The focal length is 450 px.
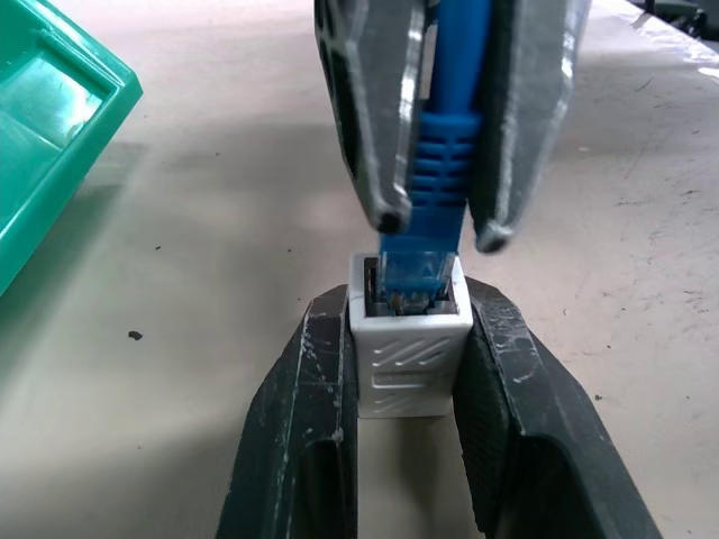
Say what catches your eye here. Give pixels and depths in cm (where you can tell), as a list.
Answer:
- blue cable [446,135]
- white coupler [410,361]: 7.9 cm

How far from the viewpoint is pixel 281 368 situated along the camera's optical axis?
6.9 centimetres

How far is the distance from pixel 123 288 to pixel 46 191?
0.099 ft

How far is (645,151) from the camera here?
0.155m

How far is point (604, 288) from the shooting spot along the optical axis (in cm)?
11.3

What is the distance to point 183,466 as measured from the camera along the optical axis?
0.085 metres

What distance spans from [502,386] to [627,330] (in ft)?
0.194

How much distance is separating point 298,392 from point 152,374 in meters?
0.052

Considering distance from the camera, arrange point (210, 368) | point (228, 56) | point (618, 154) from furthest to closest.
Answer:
point (228, 56)
point (618, 154)
point (210, 368)

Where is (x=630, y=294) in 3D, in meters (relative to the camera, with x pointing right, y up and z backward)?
(0.069, -0.006, -0.111)

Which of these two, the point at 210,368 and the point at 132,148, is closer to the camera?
the point at 210,368

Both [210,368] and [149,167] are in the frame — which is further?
[149,167]

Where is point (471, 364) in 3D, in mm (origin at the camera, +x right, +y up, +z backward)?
(18, -15, -73)

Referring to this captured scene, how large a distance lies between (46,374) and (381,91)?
100mm

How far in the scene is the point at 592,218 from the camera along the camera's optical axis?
0.131 metres

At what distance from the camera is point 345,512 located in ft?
0.208

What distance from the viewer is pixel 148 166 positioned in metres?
0.164

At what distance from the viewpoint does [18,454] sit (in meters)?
0.088
